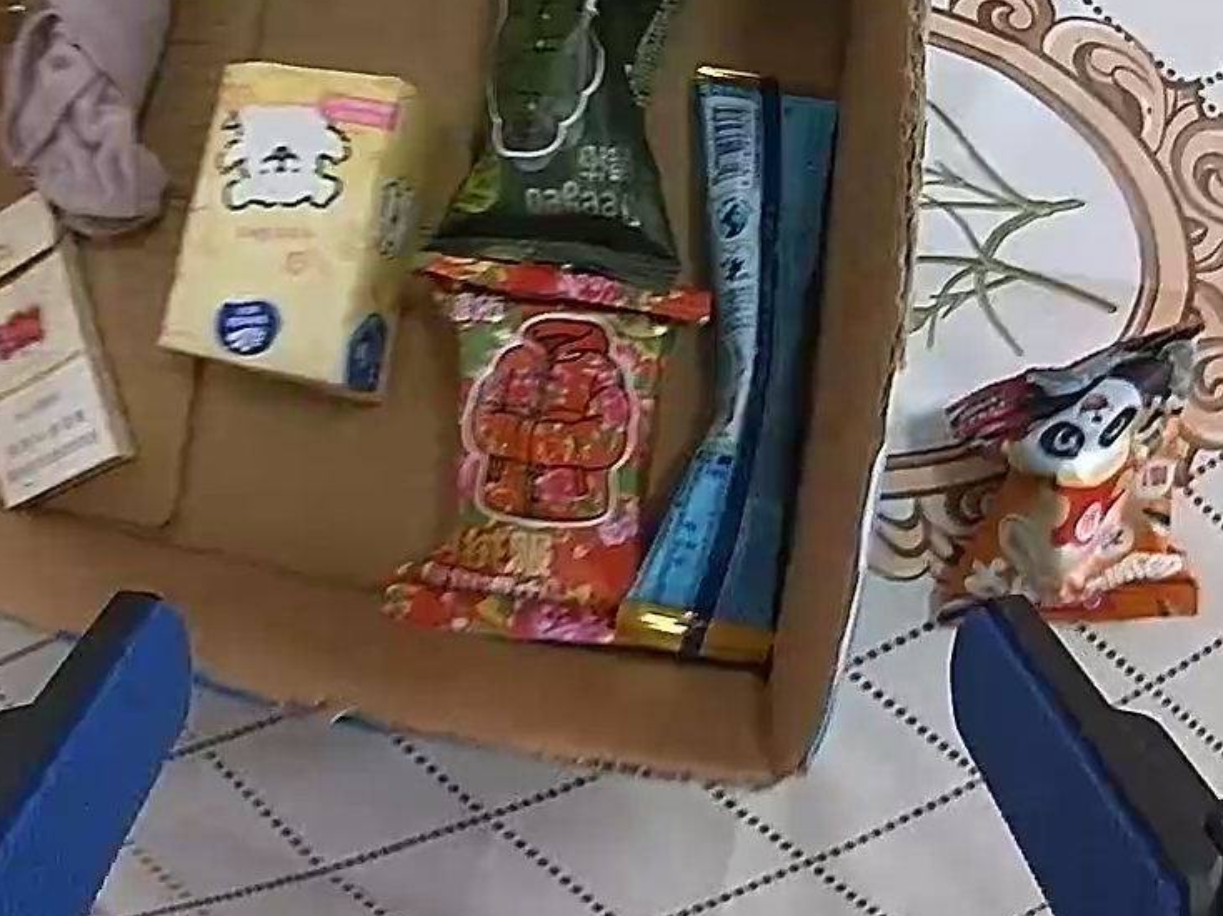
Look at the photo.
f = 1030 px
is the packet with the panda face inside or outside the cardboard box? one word Outside
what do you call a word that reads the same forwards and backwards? A palindrome
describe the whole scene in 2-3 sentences An open cardboard box sits on a white surface with a dotted diamond pattern and a brown scroll design. Inside are a yellow carton, a cream carton, a crumpled mauve cloth and several shiny packets in green, red and blue. An orange packet with a panda face lies to the right of the box, and two blue and black gripper fingers show at the bottom corners.
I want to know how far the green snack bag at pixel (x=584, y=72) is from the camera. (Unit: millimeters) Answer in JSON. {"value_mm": 275}
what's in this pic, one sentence A gripper's view of a cardboard box holding small cartons, colorful packets and a crumpled mauve cloth, with one more packet lying outside it.
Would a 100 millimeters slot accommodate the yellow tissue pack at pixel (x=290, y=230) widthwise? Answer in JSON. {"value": true}
